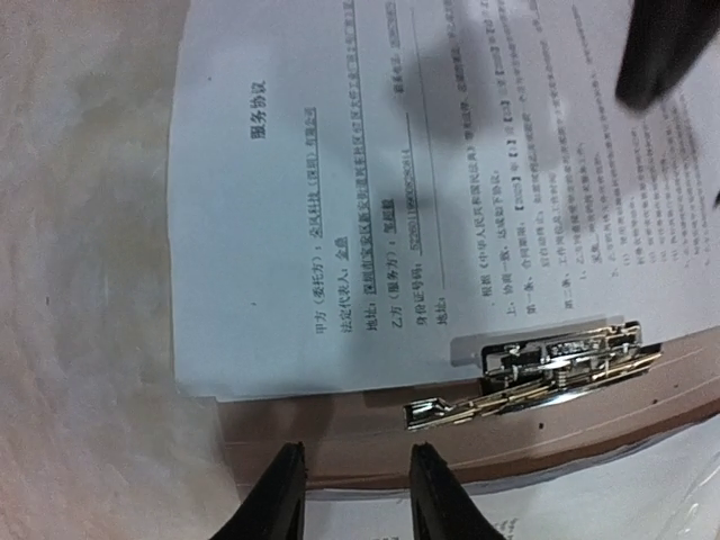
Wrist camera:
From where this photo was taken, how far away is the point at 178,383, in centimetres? about 13.5 cm
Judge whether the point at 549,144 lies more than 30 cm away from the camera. no
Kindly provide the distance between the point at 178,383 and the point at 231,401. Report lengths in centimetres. about 2.3 cm
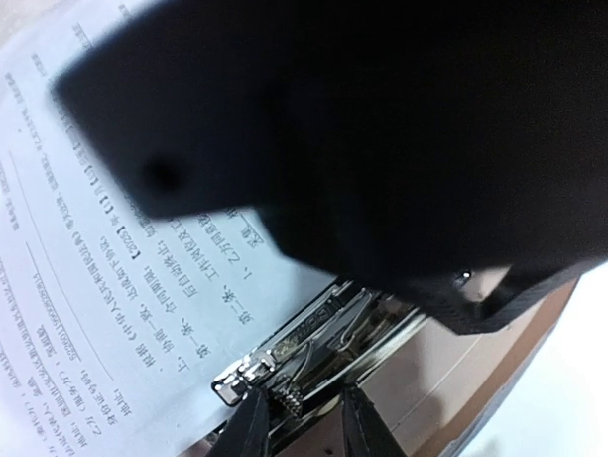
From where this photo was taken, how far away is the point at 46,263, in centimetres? about 10.7 cm
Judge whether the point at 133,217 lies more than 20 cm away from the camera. no
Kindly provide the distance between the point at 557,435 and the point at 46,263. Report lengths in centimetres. about 21.7 cm
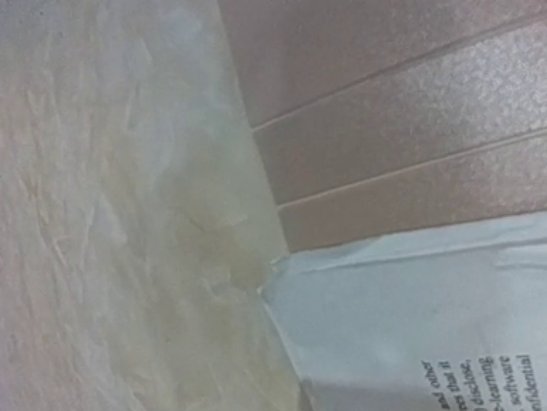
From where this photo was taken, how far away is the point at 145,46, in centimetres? about 15.1 cm
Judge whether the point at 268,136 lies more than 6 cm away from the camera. yes
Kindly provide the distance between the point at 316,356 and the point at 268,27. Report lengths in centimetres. about 8.4 cm
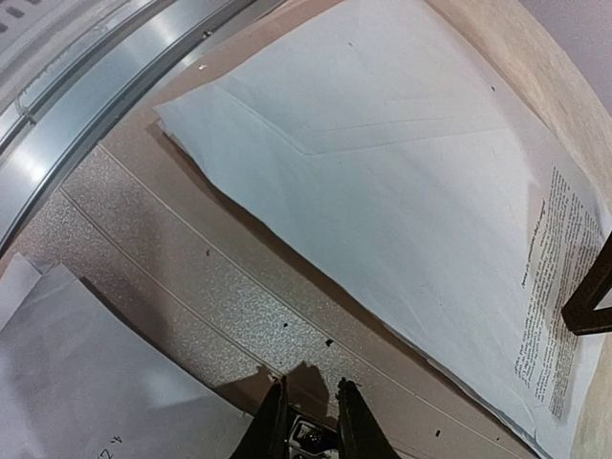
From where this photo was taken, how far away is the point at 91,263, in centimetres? about 8.6 cm
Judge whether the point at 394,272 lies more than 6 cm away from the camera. yes
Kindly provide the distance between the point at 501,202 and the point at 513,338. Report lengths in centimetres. about 7.0 cm
